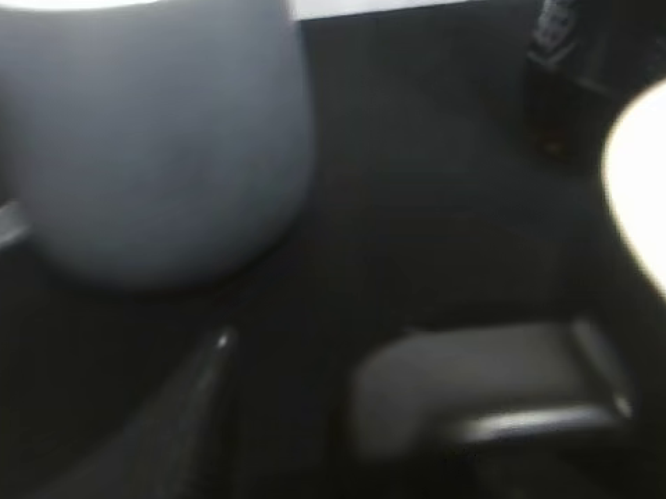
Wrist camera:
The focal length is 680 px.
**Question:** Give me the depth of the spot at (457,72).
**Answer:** Somewhere near 25.7 centimetres.

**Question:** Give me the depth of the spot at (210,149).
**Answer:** Somewhere near 15.1 centimetres.

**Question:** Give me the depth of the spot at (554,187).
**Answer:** Somewhere near 20.0 centimetres.

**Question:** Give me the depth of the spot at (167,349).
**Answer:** Somewhere near 15.7 centimetres.

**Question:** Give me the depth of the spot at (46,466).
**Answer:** Somewhere near 13.6 centimetres.

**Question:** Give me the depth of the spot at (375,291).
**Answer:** Somewhere near 17.0 centimetres.

